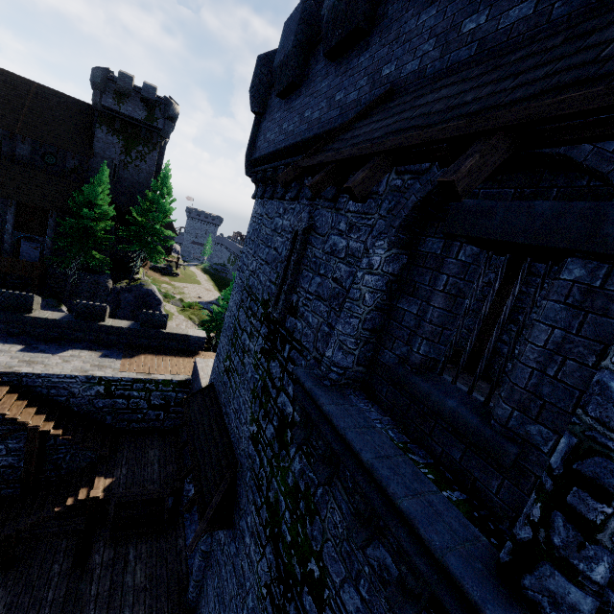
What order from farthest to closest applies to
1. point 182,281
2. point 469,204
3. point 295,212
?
1. point 182,281
2. point 295,212
3. point 469,204

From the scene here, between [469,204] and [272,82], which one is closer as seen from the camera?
[469,204]

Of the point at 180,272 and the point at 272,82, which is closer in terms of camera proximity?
the point at 272,82

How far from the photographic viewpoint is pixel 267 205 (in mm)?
10062

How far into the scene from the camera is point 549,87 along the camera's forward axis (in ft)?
6.89

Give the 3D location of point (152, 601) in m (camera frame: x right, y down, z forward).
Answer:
(-4.81, 9.14, 9.54)

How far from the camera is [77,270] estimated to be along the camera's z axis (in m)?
32.6

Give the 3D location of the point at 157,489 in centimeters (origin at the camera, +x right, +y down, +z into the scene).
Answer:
(-594, 728, 1223)

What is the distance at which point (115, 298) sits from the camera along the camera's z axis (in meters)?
32.9

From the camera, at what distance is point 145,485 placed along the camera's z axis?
12.3 meters

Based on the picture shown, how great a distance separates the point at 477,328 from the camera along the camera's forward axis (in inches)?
152

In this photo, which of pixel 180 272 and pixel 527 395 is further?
pixel 180 272

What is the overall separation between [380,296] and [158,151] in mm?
40184

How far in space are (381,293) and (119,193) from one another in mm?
39149

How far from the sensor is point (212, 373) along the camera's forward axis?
41.2 feet

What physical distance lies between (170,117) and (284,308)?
3646 cm

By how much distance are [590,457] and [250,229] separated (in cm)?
1065

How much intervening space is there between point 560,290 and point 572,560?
220 centimetres

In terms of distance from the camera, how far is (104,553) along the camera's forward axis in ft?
34.1

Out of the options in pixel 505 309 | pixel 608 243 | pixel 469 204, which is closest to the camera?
pixel 608 243

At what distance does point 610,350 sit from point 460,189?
64.1 inches

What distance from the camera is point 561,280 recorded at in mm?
2998

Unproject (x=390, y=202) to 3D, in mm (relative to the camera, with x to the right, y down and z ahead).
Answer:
(1317, -1633, 4816)
